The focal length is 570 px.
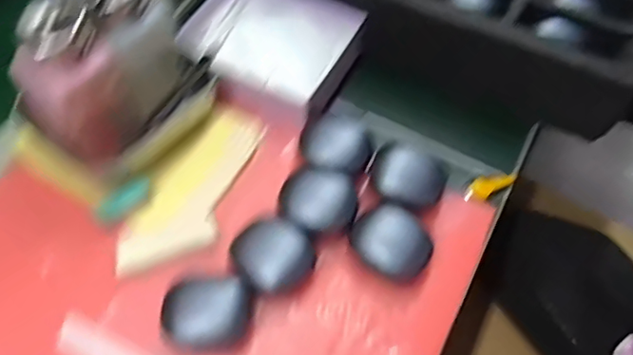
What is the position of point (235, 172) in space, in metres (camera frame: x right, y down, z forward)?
(-0.062, -0.004, 0.436)

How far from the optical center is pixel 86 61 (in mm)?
368

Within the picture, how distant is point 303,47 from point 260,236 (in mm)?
179

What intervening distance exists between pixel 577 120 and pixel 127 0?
0.366 meters

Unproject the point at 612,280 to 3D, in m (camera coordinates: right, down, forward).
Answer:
(0.299, 0.104, 0.576)

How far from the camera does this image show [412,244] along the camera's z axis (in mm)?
396

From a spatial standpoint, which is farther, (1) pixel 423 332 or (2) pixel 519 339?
(2) pixel 519 339

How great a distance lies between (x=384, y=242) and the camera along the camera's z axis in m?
0.394

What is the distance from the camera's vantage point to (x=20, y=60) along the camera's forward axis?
360mm

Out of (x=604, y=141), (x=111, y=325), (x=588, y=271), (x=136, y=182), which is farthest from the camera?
(x=604, y=141)

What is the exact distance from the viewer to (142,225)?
40.6 centimetres

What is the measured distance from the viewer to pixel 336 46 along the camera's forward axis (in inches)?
19.06

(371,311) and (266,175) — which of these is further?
(266,175)

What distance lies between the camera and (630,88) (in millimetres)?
430

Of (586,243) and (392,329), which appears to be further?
(586,243)

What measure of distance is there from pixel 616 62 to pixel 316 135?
0.772 ft

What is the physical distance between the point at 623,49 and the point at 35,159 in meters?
0.448

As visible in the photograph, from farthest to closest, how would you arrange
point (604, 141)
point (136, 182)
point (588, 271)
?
1. point (604, 141)
2. point (588, 271)
3. point (136, 182)

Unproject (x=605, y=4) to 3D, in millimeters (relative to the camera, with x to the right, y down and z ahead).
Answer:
(244, -147, 481)

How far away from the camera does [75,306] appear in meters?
0.381

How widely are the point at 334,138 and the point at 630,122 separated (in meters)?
0.645

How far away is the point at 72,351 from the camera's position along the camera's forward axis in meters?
0.364

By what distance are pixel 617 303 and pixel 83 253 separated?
1.617 ft
